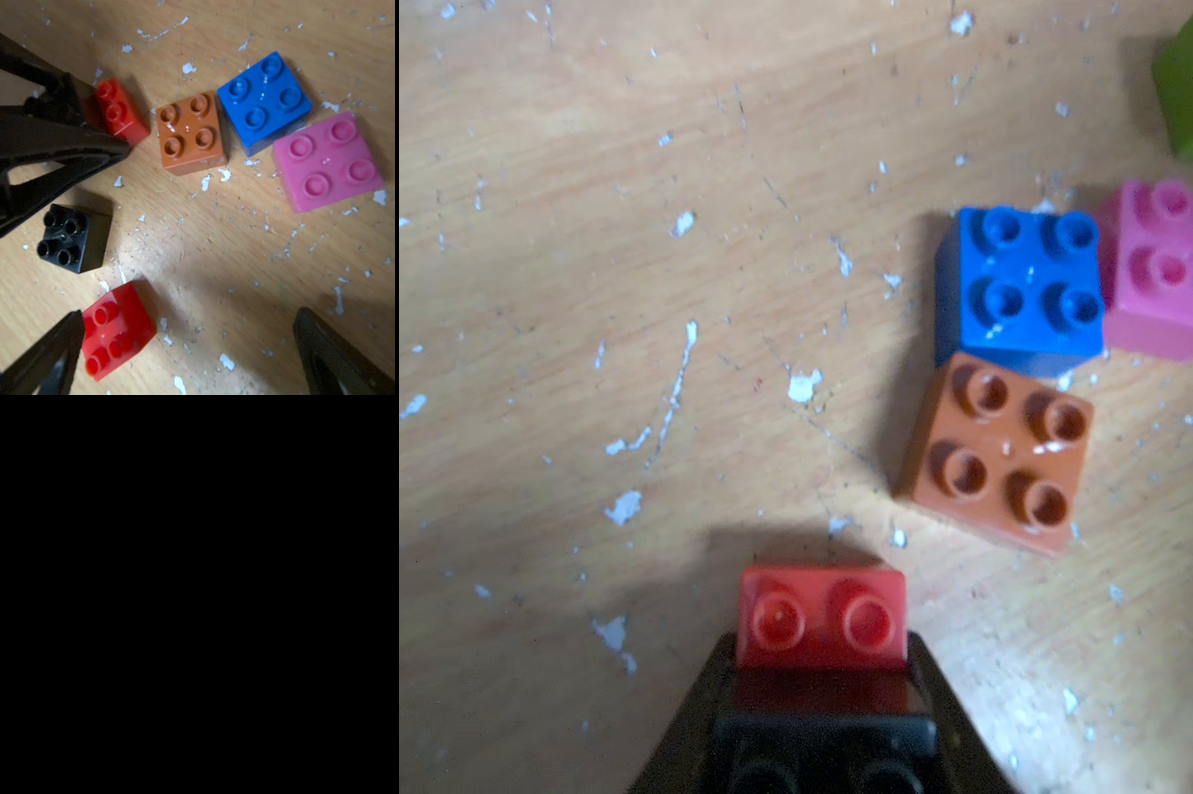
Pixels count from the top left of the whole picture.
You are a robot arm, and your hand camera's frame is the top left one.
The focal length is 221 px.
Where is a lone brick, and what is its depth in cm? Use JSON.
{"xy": [74, 239], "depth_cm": 12.5}
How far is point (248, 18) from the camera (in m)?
0.13
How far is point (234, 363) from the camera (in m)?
0.11
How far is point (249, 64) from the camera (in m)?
0.12
